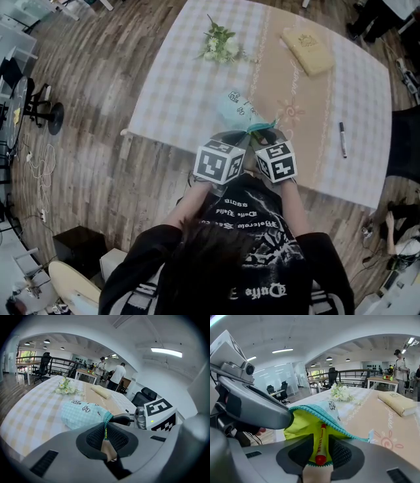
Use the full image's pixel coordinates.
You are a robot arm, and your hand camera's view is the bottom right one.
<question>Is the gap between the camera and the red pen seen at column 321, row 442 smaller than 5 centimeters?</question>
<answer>no</answer>
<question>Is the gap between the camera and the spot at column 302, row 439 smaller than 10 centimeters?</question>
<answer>yes</answer>
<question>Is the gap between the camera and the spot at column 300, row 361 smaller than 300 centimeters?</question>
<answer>no</answer>
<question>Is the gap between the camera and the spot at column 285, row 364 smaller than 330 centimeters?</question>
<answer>no</answer>
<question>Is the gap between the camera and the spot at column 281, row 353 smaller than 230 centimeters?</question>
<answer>no</answer>
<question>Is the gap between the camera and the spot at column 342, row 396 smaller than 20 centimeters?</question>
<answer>no</answer>
